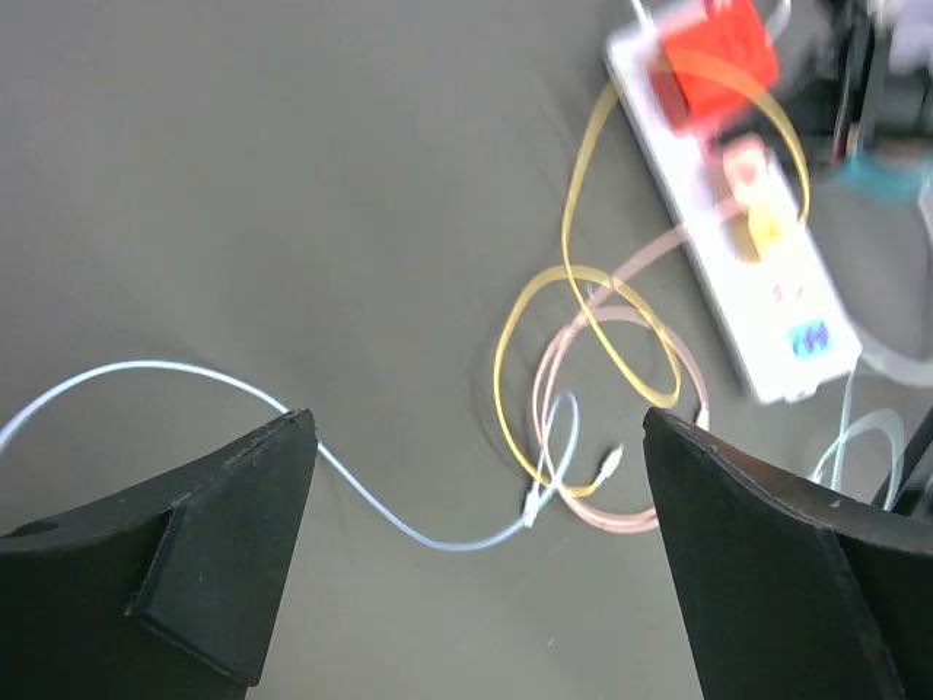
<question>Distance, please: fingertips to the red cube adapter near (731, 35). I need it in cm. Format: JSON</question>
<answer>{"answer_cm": 35.2}</answer>
